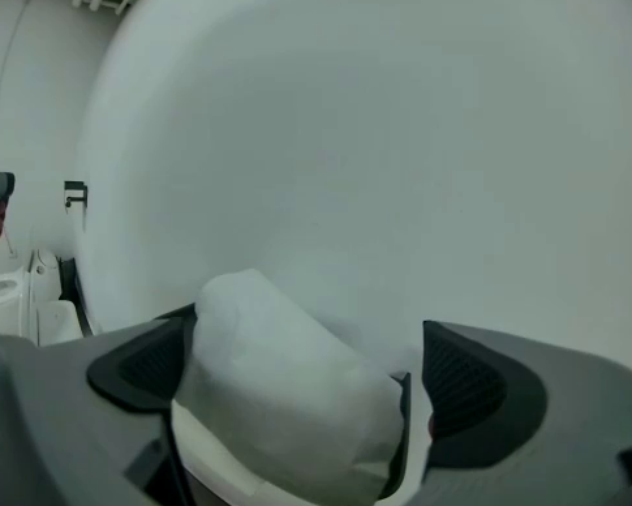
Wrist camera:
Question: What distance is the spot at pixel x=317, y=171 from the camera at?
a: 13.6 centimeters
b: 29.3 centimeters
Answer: a

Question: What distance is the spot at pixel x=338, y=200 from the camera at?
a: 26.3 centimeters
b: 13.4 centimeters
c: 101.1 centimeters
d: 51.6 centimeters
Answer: b

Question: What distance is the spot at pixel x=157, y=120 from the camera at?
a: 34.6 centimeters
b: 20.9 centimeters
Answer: b

